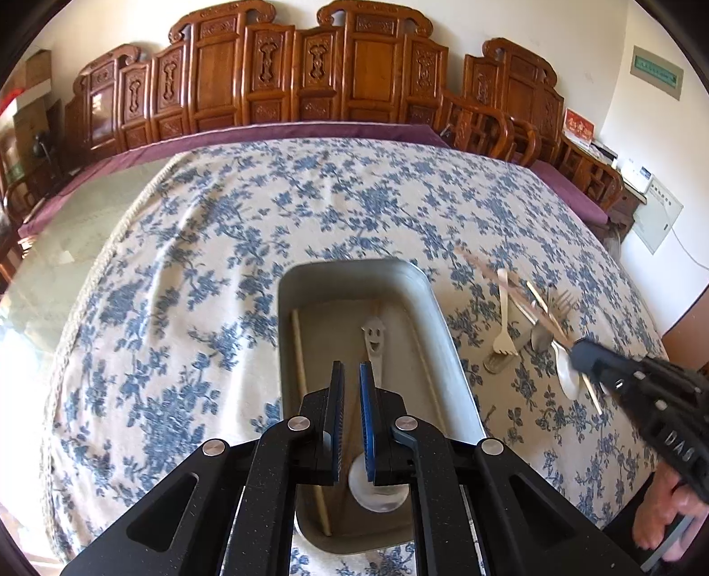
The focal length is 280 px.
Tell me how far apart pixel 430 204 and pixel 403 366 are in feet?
0.934

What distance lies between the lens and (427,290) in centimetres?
22.3

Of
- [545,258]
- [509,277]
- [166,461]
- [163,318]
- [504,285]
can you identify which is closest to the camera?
[166,461]

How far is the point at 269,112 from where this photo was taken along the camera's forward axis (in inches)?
39.74

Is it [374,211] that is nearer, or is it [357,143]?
[374,211]

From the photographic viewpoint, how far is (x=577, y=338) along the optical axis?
268mm

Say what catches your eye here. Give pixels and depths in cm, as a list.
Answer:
- smiley spoon (374, 339): 23.7 cm
- grey tray (448, 337): 19.1 cm

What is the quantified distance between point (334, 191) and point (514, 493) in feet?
1.386

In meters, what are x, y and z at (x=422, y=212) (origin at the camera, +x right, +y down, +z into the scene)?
(0.102, -0.114, 0.396)

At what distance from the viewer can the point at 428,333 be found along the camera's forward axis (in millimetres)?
227

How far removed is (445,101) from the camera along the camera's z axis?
100.8cm

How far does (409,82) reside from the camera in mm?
990

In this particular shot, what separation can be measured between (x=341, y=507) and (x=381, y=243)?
11.09 inches

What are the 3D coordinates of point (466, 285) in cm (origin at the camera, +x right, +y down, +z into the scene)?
(13.0, -0.4, 30.4)

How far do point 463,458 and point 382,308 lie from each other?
7.88 inches

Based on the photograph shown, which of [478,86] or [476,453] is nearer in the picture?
[476,453]

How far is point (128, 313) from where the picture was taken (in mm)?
229

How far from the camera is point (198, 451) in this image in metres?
0.060
